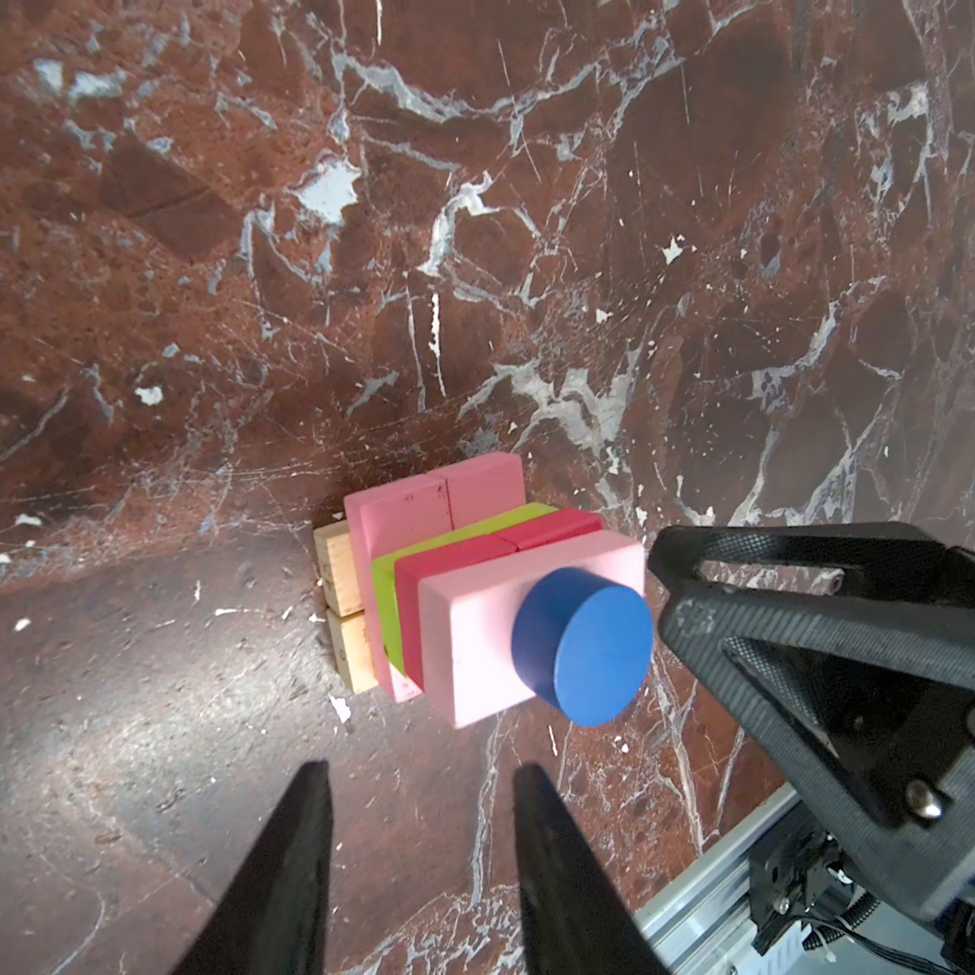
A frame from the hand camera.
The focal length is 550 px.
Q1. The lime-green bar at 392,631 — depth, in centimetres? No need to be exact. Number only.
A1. 15

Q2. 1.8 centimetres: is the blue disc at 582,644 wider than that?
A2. yep

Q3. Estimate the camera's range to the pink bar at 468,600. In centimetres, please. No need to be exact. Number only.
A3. 12

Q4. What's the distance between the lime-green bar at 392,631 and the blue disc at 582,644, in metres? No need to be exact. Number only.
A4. 0.06

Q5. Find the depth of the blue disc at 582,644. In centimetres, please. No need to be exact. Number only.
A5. 12

